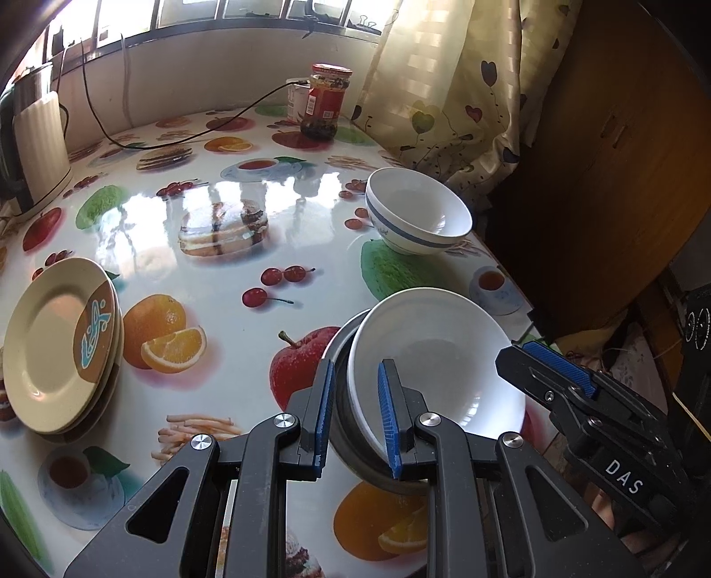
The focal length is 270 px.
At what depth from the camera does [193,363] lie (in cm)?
16.8

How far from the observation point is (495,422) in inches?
5.25

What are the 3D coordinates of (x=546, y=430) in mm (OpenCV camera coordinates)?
(196, 134, 202)

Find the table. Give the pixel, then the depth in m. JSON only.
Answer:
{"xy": [249, 231], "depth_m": 0.251}

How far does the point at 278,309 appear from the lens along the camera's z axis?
0.696ft

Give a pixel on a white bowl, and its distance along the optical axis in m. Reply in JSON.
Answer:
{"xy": [440, 360], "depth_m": 0.158}

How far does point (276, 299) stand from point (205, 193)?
17.4cm

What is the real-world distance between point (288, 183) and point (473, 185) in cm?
43.9

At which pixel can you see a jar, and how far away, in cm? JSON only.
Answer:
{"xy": [326, 100], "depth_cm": 35.4}

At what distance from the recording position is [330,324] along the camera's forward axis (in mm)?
216

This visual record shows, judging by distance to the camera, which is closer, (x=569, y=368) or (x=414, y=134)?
(x=569, y=368)

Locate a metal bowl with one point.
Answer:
(342, 391)

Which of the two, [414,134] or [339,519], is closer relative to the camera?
[339,519]

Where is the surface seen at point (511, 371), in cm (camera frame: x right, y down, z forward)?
(8.5, 3.9, 12.5)

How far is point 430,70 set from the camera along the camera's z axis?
15.45 inches

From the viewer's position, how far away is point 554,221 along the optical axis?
0.731m

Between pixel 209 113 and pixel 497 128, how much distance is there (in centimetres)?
66.0

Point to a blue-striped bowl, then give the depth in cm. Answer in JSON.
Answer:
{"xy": [417, 213], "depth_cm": 28.2}

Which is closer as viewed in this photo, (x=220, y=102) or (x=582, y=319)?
(x=220, y=102)

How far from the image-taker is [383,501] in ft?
0.475

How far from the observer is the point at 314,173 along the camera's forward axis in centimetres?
34.1

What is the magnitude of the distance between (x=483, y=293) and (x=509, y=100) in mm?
437
